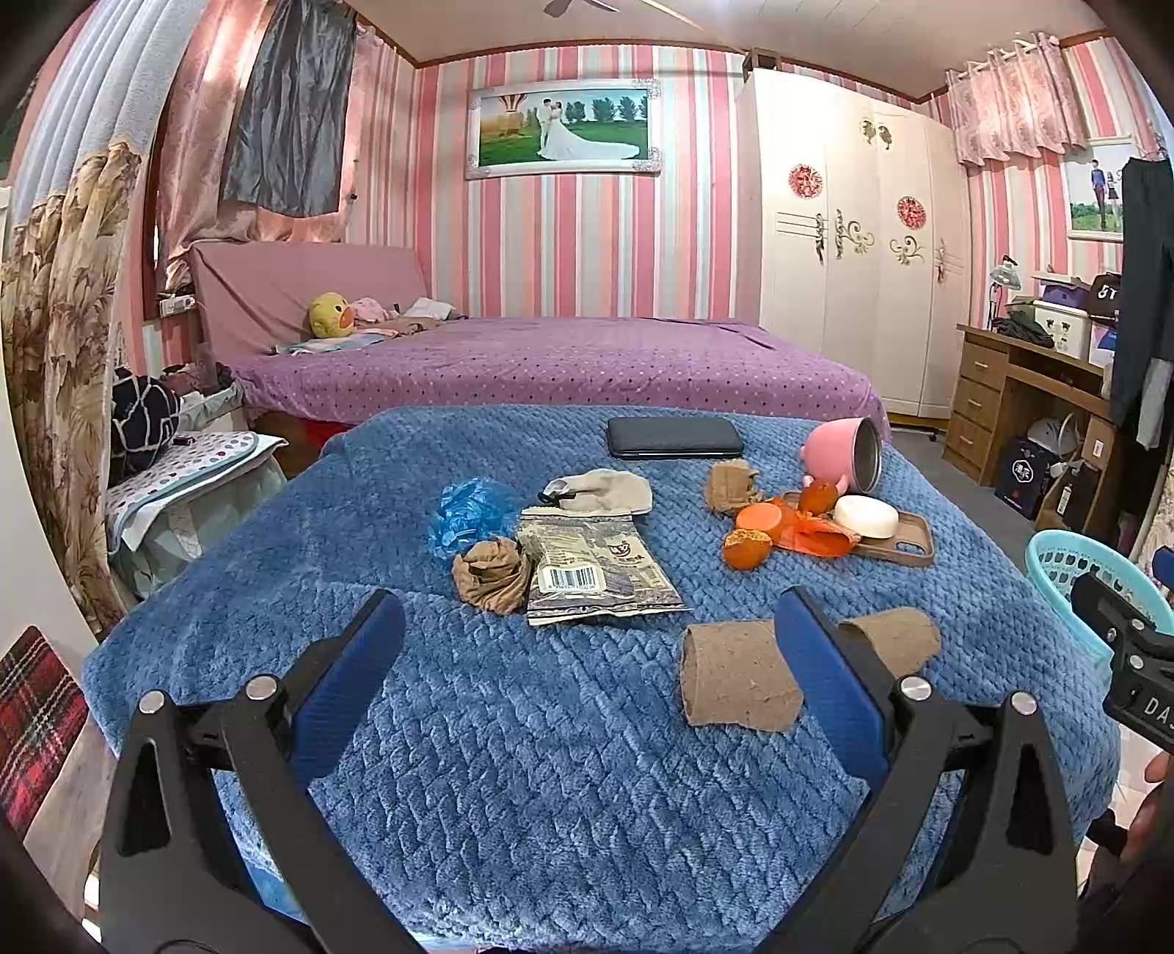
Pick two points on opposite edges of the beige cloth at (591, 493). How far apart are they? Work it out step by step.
Physical size ~ 9.2 cm
Endpoints: (540, 493), (651, 493)
Size in pixels = 651 - 540 = 111 px
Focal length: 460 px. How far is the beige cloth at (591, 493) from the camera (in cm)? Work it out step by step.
Distance from the camera = focal length * physical size / size in pixels = 460 * 9.2 / 111 = 38.1 cm
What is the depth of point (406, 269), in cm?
269.5
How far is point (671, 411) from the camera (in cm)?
59.1
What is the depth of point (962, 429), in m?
1.747
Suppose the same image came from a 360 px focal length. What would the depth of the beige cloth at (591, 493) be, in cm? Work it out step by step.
Distance from the camera = focal length * physical size / size in pixels = 360 * 9.2 / 111 = 29.8 cm
